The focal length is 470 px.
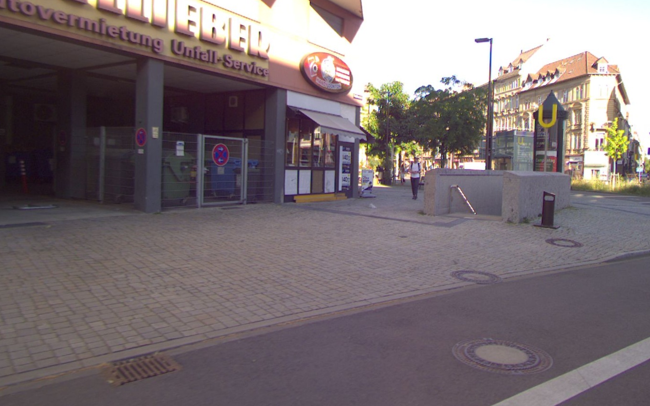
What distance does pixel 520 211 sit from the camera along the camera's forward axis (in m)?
12.4

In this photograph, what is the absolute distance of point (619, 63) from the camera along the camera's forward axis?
6659cm

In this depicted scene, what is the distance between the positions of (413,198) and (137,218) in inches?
454

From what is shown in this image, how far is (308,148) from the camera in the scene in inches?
652

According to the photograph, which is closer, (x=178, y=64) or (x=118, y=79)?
(x=178, y=64)

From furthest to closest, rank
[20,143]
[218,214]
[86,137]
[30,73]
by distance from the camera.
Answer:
[20,143]
[30,73]
[86,137]
[218,214]

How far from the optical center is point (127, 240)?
26.5ft

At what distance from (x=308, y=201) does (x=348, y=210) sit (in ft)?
6.86

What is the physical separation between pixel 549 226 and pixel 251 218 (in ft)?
24.1

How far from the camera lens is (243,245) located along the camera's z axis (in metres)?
8.17

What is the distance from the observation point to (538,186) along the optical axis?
1397cm

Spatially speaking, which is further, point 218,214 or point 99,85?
point 99,85

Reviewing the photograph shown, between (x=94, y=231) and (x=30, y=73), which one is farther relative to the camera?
(x=30, y=73)

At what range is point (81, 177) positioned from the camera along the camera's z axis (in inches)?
537

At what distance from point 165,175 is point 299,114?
494 centimetres

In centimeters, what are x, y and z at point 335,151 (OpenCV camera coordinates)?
(42, -188, 1753)

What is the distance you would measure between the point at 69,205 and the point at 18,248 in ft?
15.4

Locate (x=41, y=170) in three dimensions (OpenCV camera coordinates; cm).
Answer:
(-1063, -124, 1886)

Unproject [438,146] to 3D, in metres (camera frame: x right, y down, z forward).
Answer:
(7.21, -3.45, 29.24)

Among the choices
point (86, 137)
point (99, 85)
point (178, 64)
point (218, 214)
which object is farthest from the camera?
point (99, 85)

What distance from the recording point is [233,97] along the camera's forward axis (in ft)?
52.5

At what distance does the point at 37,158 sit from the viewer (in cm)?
1879

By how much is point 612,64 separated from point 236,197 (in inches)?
2695
